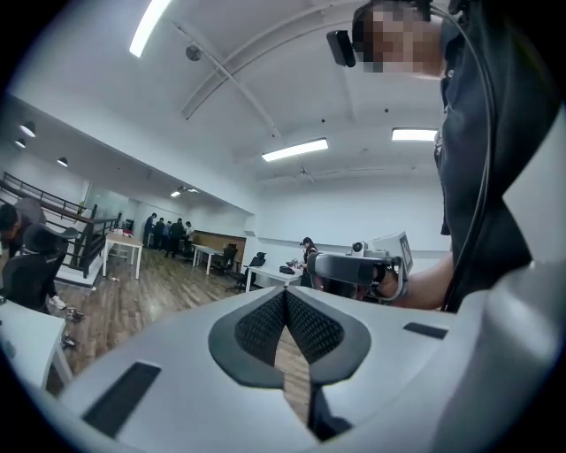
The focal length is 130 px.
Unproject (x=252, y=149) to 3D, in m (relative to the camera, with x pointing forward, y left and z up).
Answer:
(2.896, 0.703, 1.712)

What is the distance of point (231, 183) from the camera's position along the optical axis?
3.20 m

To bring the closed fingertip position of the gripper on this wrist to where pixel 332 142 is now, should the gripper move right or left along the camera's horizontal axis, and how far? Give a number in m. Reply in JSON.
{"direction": "right", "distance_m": 0.953}

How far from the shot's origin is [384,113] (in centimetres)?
142.2

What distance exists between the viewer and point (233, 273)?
3.03 metres

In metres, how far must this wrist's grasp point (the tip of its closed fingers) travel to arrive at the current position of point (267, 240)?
3.68

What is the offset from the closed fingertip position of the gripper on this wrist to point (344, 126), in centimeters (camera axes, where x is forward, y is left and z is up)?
(177.0, -106.3, 169.0)

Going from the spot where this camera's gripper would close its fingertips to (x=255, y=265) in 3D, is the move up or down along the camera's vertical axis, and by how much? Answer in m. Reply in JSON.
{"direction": "down", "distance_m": 1.080}

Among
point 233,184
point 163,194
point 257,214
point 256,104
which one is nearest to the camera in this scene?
point 256,104

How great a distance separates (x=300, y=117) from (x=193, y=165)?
2.27m

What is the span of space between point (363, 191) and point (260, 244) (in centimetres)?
302.1

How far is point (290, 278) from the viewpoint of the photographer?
90.04 inches

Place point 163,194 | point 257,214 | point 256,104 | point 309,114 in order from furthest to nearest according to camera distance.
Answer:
point 163,194, point 257,214, point 309,114, point 256,104

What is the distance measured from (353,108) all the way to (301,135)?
1.08 metres

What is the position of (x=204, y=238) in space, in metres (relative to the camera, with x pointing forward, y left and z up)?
(5.217, 3.317, -0.745)

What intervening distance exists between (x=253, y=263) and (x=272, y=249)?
64.5 centimetres

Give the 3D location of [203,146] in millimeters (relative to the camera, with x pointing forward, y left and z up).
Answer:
(2470, 1729, 1654)

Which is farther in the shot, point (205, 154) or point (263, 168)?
point (263, 168)

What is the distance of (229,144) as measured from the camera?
280.6 cm

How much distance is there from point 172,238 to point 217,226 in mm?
2095

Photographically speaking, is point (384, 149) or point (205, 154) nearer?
point (384, 149)

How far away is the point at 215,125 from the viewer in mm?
2216

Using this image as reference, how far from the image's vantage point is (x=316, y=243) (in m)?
3.01

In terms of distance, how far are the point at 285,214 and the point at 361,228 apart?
1.91 metres

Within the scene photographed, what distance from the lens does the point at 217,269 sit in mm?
4408

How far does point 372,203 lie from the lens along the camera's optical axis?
2.59 metres

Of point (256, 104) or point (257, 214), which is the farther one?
point (257, 214)
